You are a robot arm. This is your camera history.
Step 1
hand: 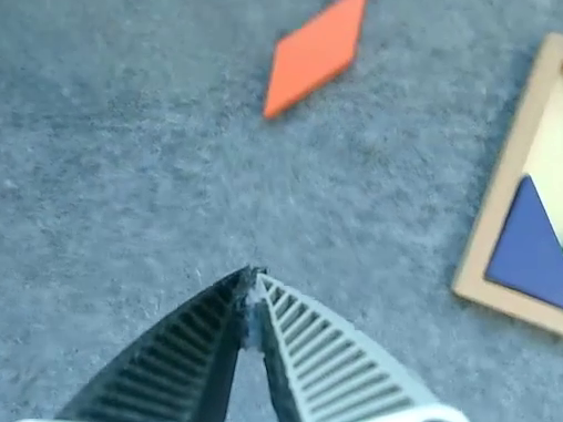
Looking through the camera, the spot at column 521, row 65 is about 22.8 cm away.
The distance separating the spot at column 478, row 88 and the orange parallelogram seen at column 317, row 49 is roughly 7.6 cm.
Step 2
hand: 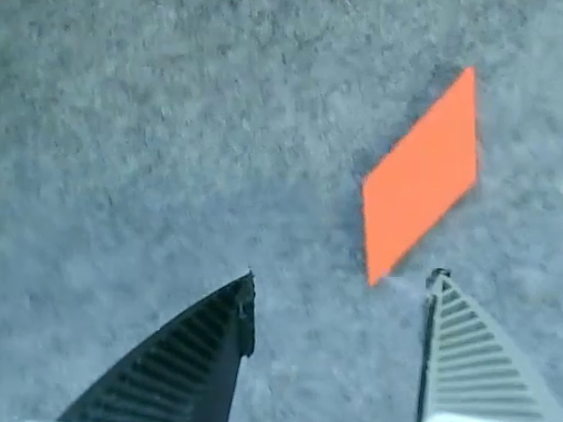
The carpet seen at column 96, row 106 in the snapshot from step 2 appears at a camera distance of 18.5 cm.
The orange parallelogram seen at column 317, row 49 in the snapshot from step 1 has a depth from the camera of 23.0 cm.
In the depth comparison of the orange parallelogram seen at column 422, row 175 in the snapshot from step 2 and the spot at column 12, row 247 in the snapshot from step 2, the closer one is the orange parallelogram seen at column 422, row 175 in the snapshot from step 2.
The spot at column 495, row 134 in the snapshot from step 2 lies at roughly 15.9 cm from the camera.
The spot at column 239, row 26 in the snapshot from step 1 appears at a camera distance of 24.3 cm.
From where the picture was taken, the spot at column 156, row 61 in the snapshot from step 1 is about 24.7 cm away.
